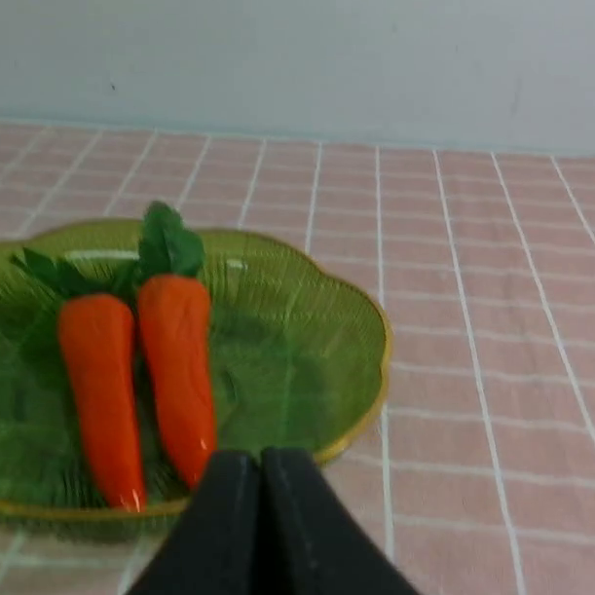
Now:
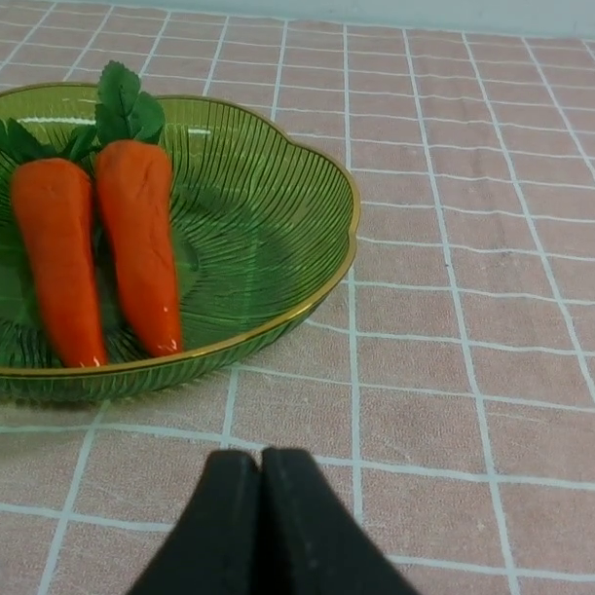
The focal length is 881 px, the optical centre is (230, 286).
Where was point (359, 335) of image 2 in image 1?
[393, 466]
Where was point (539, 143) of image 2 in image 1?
[569, 266]
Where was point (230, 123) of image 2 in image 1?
[266, 255]
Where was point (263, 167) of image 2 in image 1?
[297, 297]
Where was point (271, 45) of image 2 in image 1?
[304, 169]
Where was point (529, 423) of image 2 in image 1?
[563, 560]
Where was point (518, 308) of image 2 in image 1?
[550, 438]
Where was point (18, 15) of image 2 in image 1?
[66, 143]
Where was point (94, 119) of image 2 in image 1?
[138, 253]
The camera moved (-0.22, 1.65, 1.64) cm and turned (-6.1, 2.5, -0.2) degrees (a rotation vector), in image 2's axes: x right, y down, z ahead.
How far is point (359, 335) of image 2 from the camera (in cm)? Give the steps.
Match in image 1: (393, 466)
Lens distortion: small
Corrected for the turn = (393, 466) rotated by (6.1, -2.5, 0.2) degrees = (351, 370)
Disparity in y = 370 - 335 = 35 px
Pixels from centre = 370 - 286 = 84 px
Depth = (focal length * move down - pixels from centre * move ahead) / disparity = (881 * 1.65 - 84 * 1.64) / 35 = (1453.65 - 137.76) / 35 = 1315.89 / 35 = 37.6 cm
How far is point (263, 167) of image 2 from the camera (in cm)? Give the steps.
Match in image 1: (297, 297)
Lens distortion: small
Corrected for the turn = (297, 297) rotated by (6.1, -2.5, 0.2) degrees = (259, 203)
Disparity in y = 203 - 167 = 36 px
Pixels from centre = 203 - 286 = -83 px
Depth = (focal length * move down - pixels from centre * move ahead) / disparity = (881 * 1.65 - (-83) * 1.64) / 36 = (1453.65 - (-136.12)) / 36 = 1589.77 / 36 = 44.2 cm
